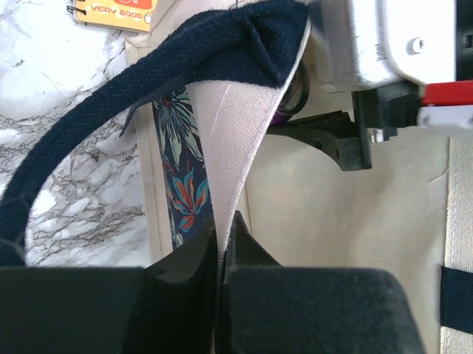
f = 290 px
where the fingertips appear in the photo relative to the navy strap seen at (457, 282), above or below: above
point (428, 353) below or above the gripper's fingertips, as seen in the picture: below
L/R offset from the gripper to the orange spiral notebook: 10.4 cm to the left
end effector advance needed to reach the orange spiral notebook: 23.9 cm
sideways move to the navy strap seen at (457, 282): 14.1 cm to the right
